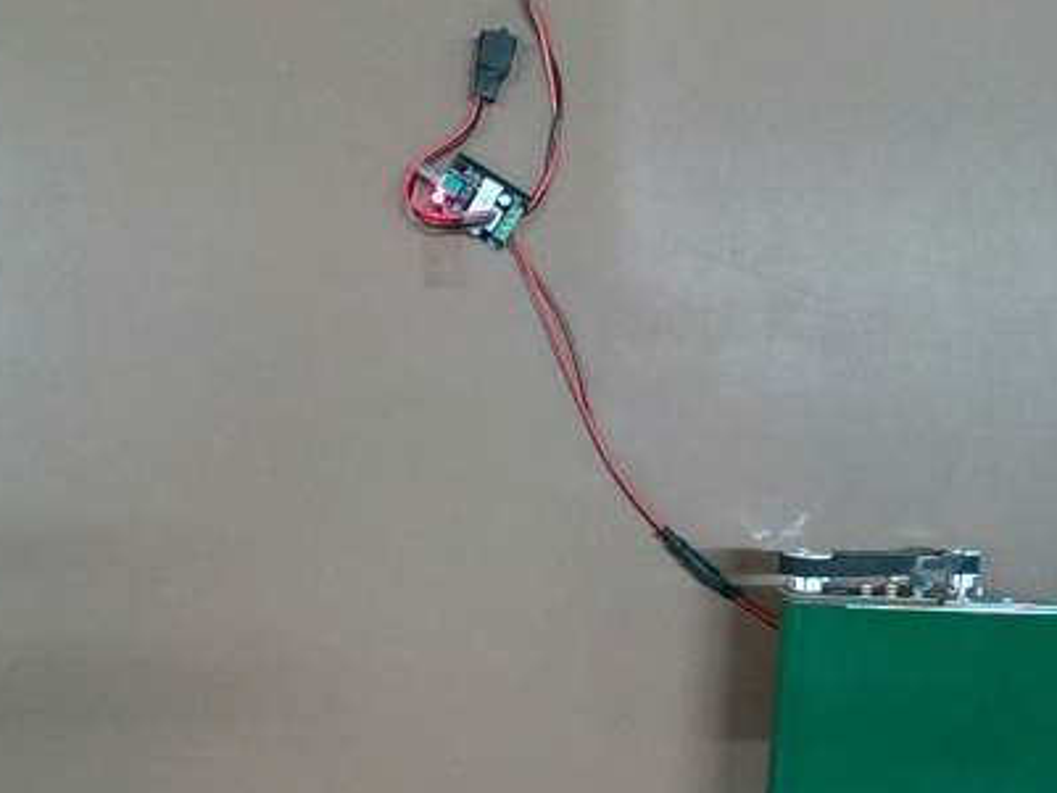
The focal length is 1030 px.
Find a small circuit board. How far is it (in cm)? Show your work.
Position in the image: (467, 191)
Edges: (441, 176), (518, 226)
Size in pixels = √((518 − 441)² + (226 − 176)²) = 92 px
Actual size ≈ 5.2 cm
Depth = focal length × actual size ÷ size in pixels = 1030 × 5.2 ÷ 92 = 58.2 cm
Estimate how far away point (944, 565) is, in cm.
56.6
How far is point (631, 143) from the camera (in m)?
0.582
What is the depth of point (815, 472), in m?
0.603
